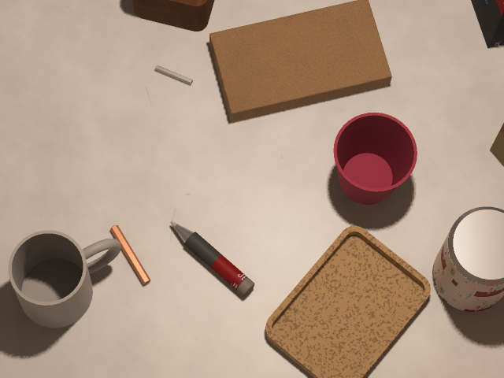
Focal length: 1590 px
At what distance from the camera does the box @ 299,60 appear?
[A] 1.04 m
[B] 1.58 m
B
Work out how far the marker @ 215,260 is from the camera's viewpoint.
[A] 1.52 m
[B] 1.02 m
A
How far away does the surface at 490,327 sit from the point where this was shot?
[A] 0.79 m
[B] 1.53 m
B
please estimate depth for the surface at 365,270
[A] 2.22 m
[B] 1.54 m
B
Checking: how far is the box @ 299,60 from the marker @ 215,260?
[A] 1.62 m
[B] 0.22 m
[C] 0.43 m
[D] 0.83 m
B
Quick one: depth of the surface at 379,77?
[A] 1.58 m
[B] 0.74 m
A
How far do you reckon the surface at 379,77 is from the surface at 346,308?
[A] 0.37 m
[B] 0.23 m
B
